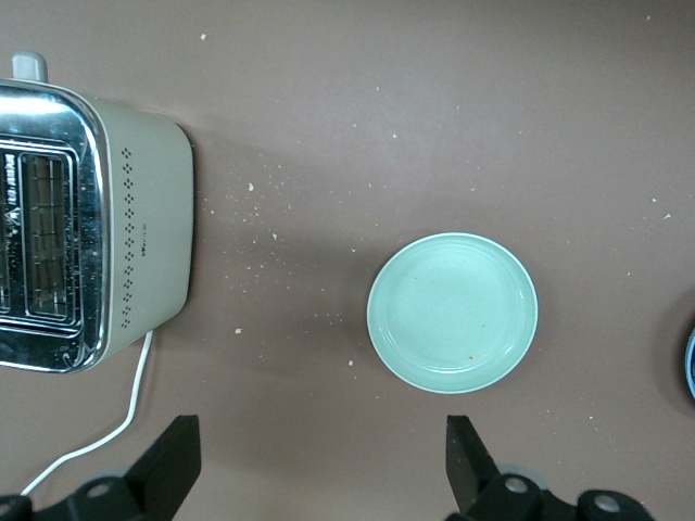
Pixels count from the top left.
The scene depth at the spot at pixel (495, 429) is 55 cm.
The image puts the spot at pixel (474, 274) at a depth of 50 cm.
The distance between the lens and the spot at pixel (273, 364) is 55 cm.
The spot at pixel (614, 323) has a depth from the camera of 51 cm.
